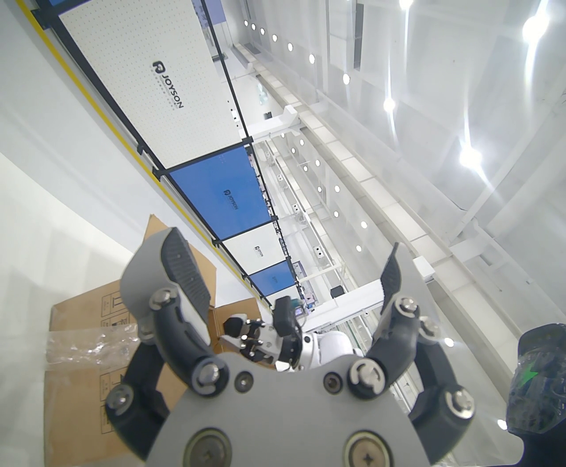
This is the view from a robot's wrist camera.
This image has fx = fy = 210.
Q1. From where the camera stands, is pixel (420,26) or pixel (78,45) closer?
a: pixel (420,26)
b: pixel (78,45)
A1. b: pixel (78,45)

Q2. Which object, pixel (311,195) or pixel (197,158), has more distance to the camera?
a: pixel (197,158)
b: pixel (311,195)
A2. b: pixel (311,195)

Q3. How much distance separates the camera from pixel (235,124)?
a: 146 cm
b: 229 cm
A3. b: 229 cm

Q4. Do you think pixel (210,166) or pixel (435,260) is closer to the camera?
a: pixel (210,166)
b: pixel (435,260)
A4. a: pixel (210,166)

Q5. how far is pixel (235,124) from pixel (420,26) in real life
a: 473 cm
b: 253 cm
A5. a: 473 cm

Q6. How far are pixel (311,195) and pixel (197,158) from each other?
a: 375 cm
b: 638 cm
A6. b: 638 cm

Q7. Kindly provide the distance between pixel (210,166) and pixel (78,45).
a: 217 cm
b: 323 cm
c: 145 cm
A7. c: 145 cm

